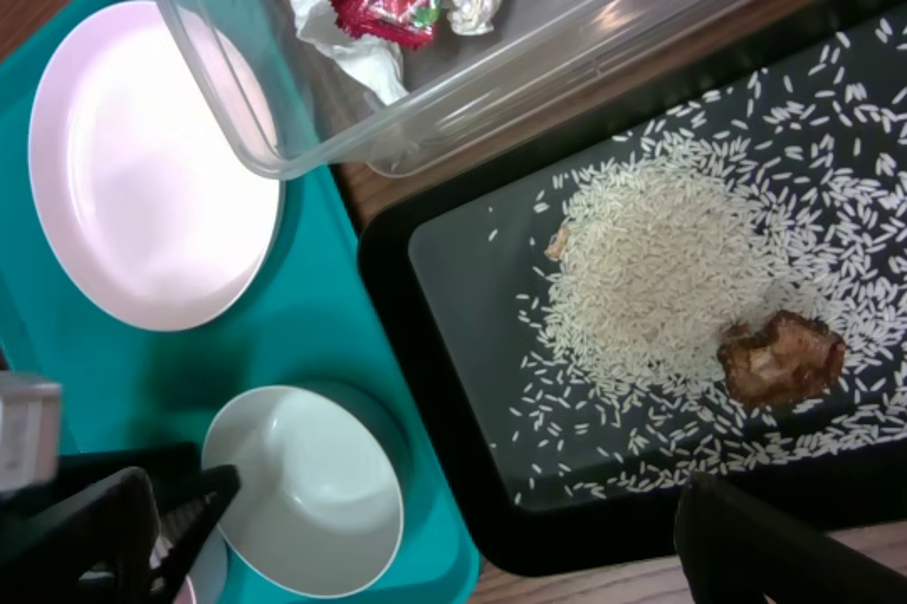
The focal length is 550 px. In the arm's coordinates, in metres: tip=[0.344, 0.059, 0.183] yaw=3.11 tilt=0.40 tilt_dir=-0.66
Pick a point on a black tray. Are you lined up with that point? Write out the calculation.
Black tray: at (875, 485)
Where the gripper would land: (539, 300)
Gap right in the picture ~ 0.147 m
Gap up in the picture ~ -0.071 m
Picture right, in the arm's axes = (cos(yaw), sin(yaw)) = (cos(3.11), sin(3.11)) = (-1.000, 0.032)
Picture up, in the arm's axes = (-sin(yaw), cos(yaw)) = (-0.032, -1.000)
Move = gap right * picture right + gap up * picture up = 0.147 * (-1.000, 0.032) + (-0.071) * (-0.032, -1.000) = (-0.145, 0.076) m
New position = tip + move = (0.344, 0.059) + (-0.145, 0.076) = (0.199, 0.135) m
Distance to move = sqrt((-0.145)**2 + 0.076**2) = 0.164 m
Lined up (within 0.02 m)? 0.164 >= 0.02, so no
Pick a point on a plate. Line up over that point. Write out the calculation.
Plate: at (158, 215)
Where the gripper would land: (539, 300)
Gap right in the picture ~ -0.233 m
Gap up in the picture ~ 0.038 m
Picture right, in the arm's axes = (cos(yaw), sin(yaw)) = (cos(3.11), sin(3.11)) = (-1.000, 0.032)
Picture up, in the arm's axes = (-sin(yaw), cos(yaw)) = (-0.032, -1.000)
Move = gap right * picture right + gap up * picture up = -0.233 * (-1.000, 0.032) + 0.038 * (-0.032, -1.000) = (0.232, -0.045) m
New position = tip + move = (0.344, 0.059) + (0.232, -0.045) = (0.576, 0.014) m
Distance to move = sqrt(0.232**2 + (-0.045)**2) = 0.236 m
Lined up before moving (within 0.02 m)? 0.236 >= 0.02, so no
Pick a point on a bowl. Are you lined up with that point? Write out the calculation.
Bowl: at (311, 522)
Where the gripper would land: (539, 300)
Gap right in the picture ~ -0.128 m
Gap up in the picture ~ -0.146 m
Picture right, in the arm's axes = (cos(yaw), sin(yaw)) = (cos(3.11), sin(3.11)) = (-1.000, 0.032)
Picture up, in the arm's axes = (-sin(yaw), cos(yaw)) = (-0.032, -1.000)
Move = gap right * picture right + gap up * picture up = -0.128 * (-1.000, 0.032) + (-0.146) * (-0.032, -1.000) = (0.133, 0.142) m
New position = tip + move = (0.344, 0.059) + (0.133, 0.142) = (0.477, 0.201) m
Distance to move = sqrt(0.133**2 + 0.142**2) = 0.195 m
Lined up (within 0.02 m)? 0.195 >= 0.02, so no
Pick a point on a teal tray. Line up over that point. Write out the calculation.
Teal tray: at (152, 383)
Where the gripper would land: (539, 300)
Gap right in the picture ~ -0.258 m
Gap up in the picture ~ -0.077 m
Picture right, in the arm's axes = (cos(yaw), sin(yaw)) = (cos(3.11), sin(3.11)) = (-1.000, 0.032)
Picture up, in the arm's axes = (-sin(yaw), cos(yaw)) = (-0.032, -1.000)
Move = gap right * picture right + gap up * picture up = -0.258 * (-1.000, 0.032) + (-0.077) * (-0.032, -1.000) = (0.260, 0.069) m
New position = tip + move = (0.344, 0.059) + (0.260, 0.069) = (0.604, 0.128) m
Distance to move = sqrt(0.260**2 + 0.069**2) = 0.269 m
Lined up before moving (within 0.02 m)? 0.269 >= 0.02, so no
